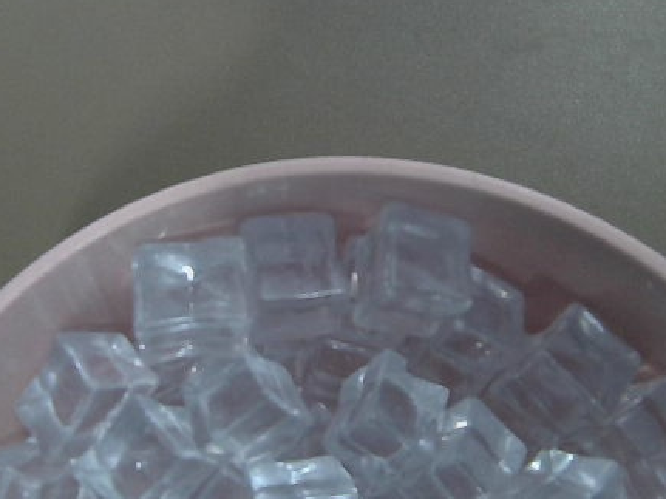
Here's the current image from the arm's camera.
<question>How much farther into the scene does the surface at (133, 138) lie than the surface at (220, 238)?</question>
<answer>3.8in</answer>
<question>For this image, determine the depth of the surface at (44, 127).</question>
<answer>10.1in</answer>
<question>If you stretched a string from the surface at (133, 138) straight to the surface at (127, 98), how long would it be?</question>
<answer>0.6in</answer>
<question>From where this photo was taken, how far away is the surface at (153, 218)?</question>
<answer>5.7in</answer>
<question>Give me the depth of the surface at (127, 98).</question>
<answer>10.0in</answer>
